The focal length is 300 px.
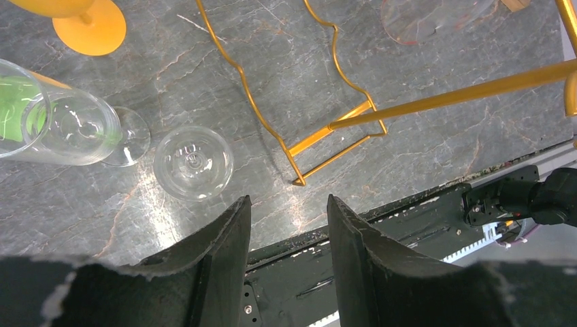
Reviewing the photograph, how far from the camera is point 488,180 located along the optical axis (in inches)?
22.05

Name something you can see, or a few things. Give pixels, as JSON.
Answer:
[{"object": "clear glass", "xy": [193, 163]}]

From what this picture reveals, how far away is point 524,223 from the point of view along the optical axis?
597 mm

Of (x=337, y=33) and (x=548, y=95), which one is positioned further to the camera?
(x=548, y=95)

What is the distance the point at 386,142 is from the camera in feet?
1.603

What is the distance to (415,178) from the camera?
51.0 cm

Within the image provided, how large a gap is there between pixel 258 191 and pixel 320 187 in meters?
0.097

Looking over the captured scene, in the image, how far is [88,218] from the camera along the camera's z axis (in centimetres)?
35.5

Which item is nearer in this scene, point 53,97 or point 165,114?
point 53,97

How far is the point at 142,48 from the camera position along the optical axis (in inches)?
14.47

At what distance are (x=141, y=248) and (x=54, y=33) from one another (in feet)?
0.901

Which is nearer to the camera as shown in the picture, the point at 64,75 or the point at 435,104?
the point at 435,104

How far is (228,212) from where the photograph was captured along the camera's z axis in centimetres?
11.6

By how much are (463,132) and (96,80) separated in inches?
23.09

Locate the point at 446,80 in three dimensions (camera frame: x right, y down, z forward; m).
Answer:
(0.273, -0.150, 0.524)

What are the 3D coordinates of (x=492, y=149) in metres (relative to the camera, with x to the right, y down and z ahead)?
(0.386, -0.030, 0.568)

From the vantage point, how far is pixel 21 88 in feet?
0.494

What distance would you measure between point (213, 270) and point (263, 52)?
15.36 inches
